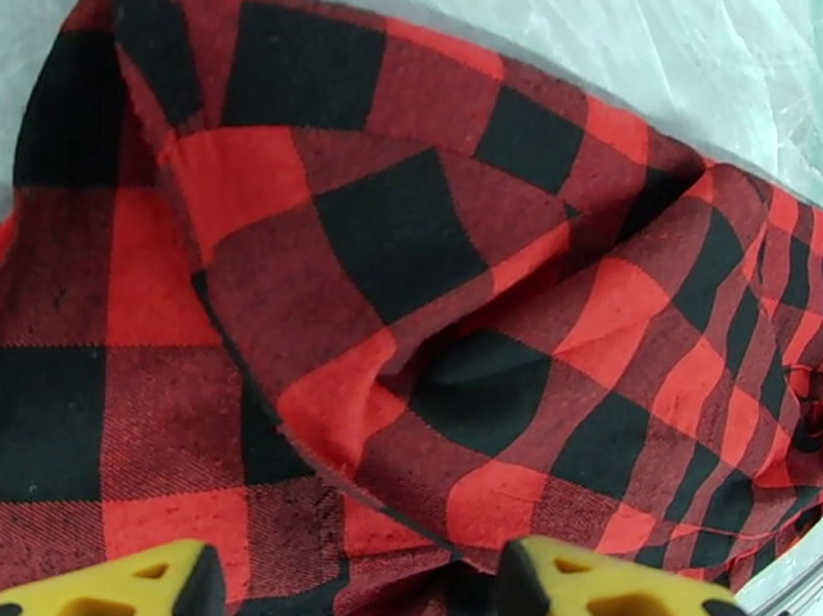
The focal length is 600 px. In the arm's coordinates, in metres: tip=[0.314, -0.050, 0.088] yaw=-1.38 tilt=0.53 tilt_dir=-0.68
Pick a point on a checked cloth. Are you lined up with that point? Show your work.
Checked cloth: at (345, 300)
Spot straight below the gripper: (260, 417)
Offset right in the image: about 0.019 m
Offset up in the image: about 0.032 m
Image right, in the arm's axes = (cos(yaw), sin(yaw)) = (cos(-1.38), sin(-1.38)) = (0.190, -0.982)
Image up, in the arm's axes = (-sin(yaw), cos(yaw)) = (0.982, 0.190)
Move = offset right * image right + offset up * image up = 0.019 * (0.190, -0.982) + 0.032 * (0.982, 0.190) = (0.035, -0.013) m
Target = tip + move = (0.314, -0.050) + (0.035, -0.013) = (0.349, -0.063) m
Distance to move = sqrt(0.035^2 + (-0.013)^2) = 0.037 m
Lined up (within 0.02 m)? 0.037 >= 0.02, so no
